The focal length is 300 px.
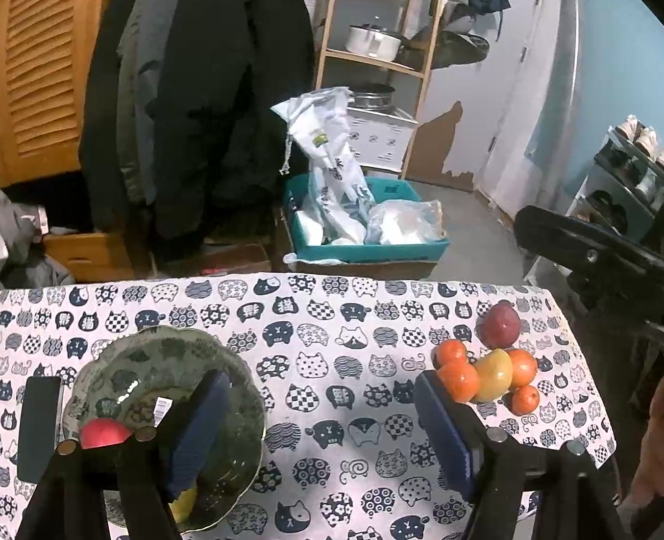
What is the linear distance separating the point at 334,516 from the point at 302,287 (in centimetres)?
30.7

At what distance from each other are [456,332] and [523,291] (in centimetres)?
21.9

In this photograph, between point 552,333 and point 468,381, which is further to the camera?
point 552,333

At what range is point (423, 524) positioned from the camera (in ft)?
0.741

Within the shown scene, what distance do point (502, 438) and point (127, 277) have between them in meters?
0.968

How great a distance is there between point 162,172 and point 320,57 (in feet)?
1.553

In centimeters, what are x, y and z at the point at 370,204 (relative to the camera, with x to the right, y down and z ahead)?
(9.2, -15.4, 69.7)

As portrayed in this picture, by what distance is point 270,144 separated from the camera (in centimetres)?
57.1

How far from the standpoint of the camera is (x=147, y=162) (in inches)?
18.58

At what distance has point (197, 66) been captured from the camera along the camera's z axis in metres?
0.391

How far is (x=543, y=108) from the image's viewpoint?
125.5cm

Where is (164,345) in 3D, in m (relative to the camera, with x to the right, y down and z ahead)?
(-0.222, 0.096, 0.345)

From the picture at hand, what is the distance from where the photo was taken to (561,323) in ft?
1.636

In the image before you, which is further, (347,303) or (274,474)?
(347,303)

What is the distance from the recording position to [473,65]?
1284 millimetres

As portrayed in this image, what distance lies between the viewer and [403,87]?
37.81 inches

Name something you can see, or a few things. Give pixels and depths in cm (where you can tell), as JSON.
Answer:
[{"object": "scalloped glass bowl", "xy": [244, 379]}, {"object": "dark red apple", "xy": [499, 325], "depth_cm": 42.7}, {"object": "yellow-green pear", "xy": [494, 374], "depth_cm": 35.2}, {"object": "round red fruit", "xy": [103, 434], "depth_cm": 19.4}]

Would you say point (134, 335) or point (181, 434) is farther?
point (134, 335)
